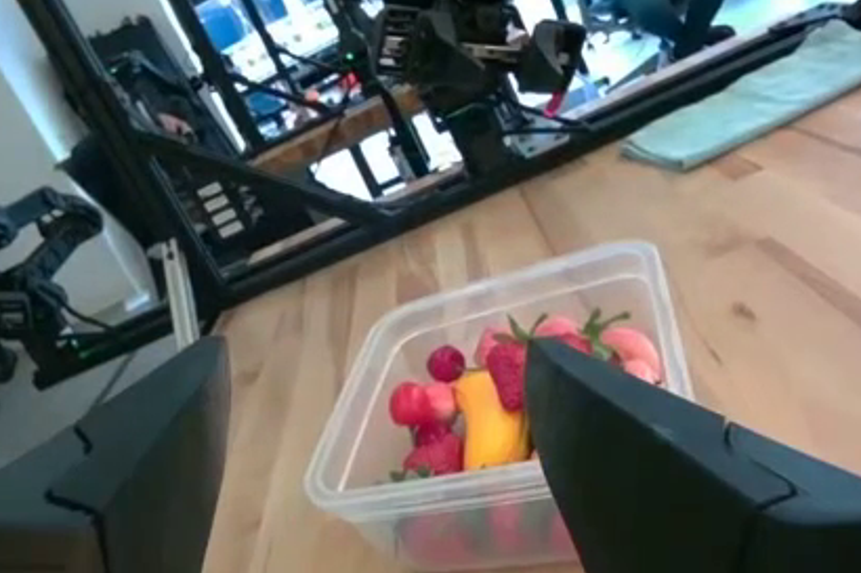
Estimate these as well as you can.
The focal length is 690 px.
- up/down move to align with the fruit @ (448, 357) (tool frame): down by 15 centimeters
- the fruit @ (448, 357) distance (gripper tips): 31 centimeters
